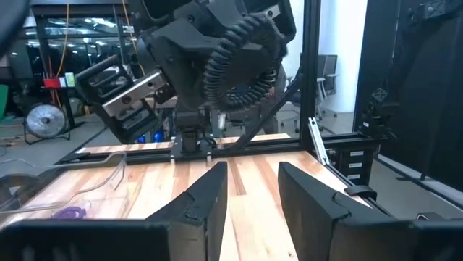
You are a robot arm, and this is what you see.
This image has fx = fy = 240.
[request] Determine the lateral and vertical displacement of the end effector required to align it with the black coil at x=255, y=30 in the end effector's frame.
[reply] 0.000 m to the right, 0.063 m up
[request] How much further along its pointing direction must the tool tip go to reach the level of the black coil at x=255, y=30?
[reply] 0.022 m
